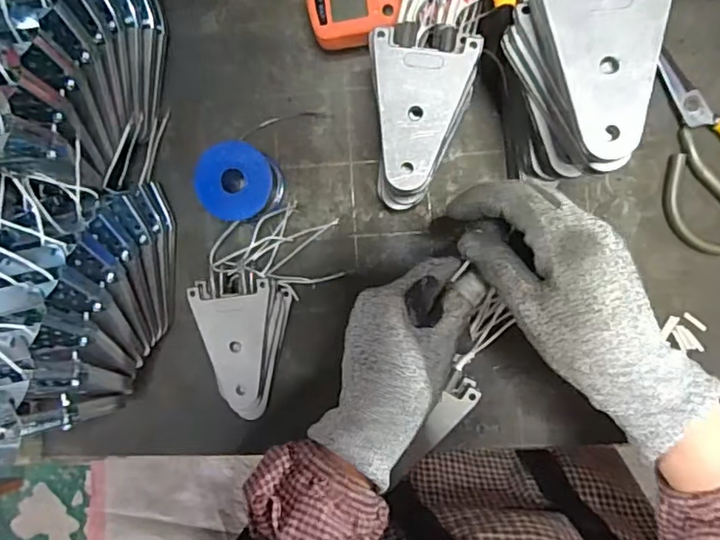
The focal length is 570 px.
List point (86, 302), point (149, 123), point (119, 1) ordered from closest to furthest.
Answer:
1. point (86, 302)
2. point (119, 1)
3. point (149, 123)

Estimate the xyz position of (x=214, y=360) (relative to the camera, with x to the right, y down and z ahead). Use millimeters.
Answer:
(-120, 74, 469)

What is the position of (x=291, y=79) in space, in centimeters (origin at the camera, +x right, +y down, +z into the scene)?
(-6.2, -17.1, 51.0)

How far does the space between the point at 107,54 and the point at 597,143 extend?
337mm

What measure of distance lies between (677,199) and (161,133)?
45.1 centimetres

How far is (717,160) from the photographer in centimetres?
48.8

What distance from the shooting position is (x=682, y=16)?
48.4 centimetres

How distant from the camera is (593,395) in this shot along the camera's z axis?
0.31 meters

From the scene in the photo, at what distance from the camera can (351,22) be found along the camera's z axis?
0.44 metres

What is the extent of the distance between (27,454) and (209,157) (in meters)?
0.34

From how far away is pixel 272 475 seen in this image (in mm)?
337

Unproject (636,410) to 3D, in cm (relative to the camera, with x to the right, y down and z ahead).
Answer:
(13.9, 7.1, 30.0)

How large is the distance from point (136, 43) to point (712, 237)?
505 millimetres

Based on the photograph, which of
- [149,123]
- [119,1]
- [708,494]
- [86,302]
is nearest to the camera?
[708,494]

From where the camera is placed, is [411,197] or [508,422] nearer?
[411,197]

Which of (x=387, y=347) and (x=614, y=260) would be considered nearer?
(x=614, y=260)

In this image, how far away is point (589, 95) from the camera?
0.32m

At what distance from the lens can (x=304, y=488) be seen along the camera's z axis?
33.2 centimetres

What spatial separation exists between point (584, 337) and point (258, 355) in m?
0.26

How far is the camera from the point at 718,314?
1.641 feet

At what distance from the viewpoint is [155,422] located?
54.3 cm

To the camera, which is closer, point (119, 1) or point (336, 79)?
point (119, 1)

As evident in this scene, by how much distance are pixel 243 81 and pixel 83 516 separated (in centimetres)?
123.7
